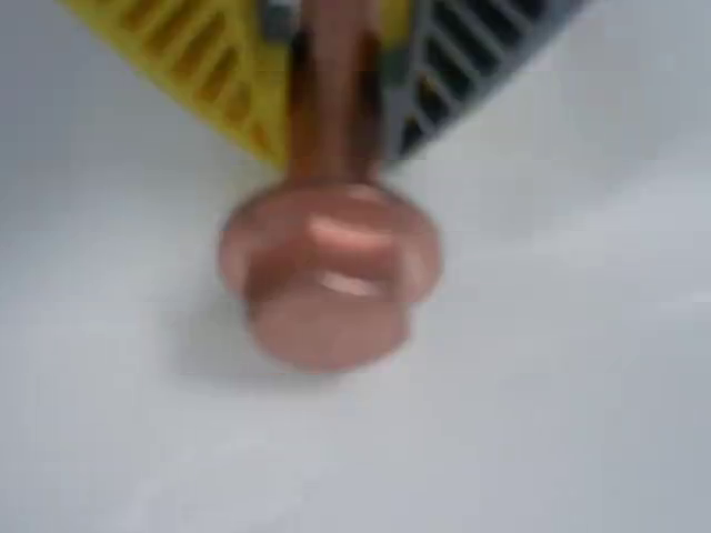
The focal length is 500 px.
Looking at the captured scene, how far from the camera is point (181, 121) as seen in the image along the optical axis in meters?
0.12

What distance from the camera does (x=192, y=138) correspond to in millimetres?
126

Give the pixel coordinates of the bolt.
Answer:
(328,272)
